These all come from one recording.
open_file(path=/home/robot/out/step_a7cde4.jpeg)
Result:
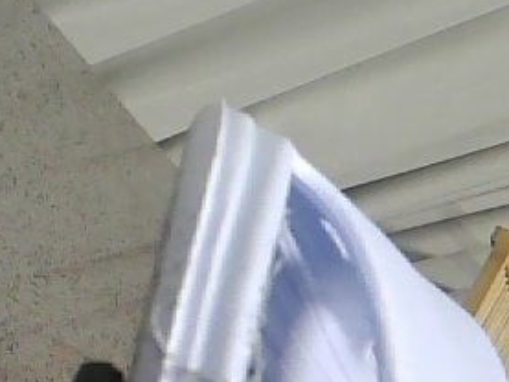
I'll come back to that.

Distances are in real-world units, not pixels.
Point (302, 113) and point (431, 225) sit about 30.6 cm from each other.
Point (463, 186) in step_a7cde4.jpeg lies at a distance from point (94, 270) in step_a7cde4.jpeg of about 51.3 cm.
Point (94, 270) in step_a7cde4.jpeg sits 58.4 cm from the camera.
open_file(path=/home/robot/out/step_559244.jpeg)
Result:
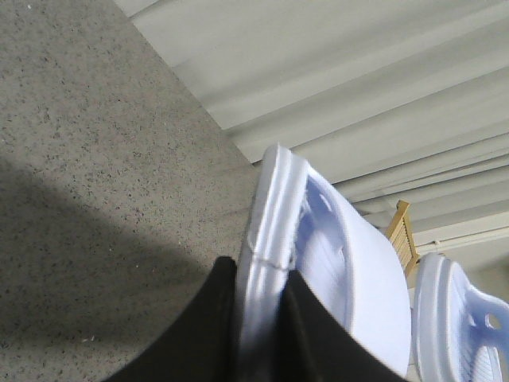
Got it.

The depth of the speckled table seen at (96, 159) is 35.5 cm.
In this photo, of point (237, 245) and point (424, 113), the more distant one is point (424, 113).
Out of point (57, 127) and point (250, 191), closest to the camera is point (57, 127).
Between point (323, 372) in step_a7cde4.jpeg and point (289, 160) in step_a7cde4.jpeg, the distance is 4.3 cm.
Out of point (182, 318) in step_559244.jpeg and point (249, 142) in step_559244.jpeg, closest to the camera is point (182, 318) in step_559244.jpeg.
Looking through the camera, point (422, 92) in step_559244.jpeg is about 68.1 cm away.
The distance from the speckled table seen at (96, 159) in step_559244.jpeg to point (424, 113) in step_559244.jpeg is 60.0 cm.
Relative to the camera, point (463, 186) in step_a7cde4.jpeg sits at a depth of 97.9 cm.
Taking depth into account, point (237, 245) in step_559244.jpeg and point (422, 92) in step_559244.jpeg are 41.1 cm apart.
